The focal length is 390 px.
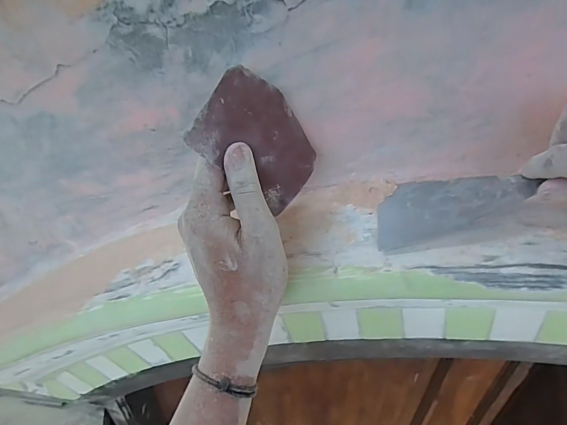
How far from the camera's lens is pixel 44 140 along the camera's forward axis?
1.175 ft

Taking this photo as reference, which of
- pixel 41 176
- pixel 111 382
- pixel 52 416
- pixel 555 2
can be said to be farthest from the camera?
pixel 52 416

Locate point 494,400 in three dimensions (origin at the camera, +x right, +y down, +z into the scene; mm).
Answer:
(375, 334, 686)

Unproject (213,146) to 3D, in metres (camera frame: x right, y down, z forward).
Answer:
(-0.048, -0.045, 0.264)

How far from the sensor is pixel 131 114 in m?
0.328

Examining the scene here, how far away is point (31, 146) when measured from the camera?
36.3 centimetres

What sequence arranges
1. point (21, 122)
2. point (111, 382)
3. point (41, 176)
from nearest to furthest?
1. point (21, 122)
2. point (41, 176)
3. point (111, 382)

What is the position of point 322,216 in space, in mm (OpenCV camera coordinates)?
(34, 3, 338)

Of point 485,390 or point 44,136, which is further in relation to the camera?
point 485,390

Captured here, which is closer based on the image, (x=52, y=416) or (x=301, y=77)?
(x=301, y=77)

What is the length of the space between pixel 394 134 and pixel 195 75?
0.166 metres

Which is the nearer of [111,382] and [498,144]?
[498,144]

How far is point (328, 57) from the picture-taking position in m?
0.282

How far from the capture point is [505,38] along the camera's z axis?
0.262 metres

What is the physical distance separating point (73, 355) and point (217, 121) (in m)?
0.414

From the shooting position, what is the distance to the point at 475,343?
18.27 inches

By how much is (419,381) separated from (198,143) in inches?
25.14

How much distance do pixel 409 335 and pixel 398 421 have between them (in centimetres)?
45.5

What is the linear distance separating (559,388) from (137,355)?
5.230 ft

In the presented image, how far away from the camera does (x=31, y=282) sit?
490 mm

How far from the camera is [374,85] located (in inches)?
11.43

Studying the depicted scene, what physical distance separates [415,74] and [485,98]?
0.185 feet

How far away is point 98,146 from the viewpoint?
0.354 metres
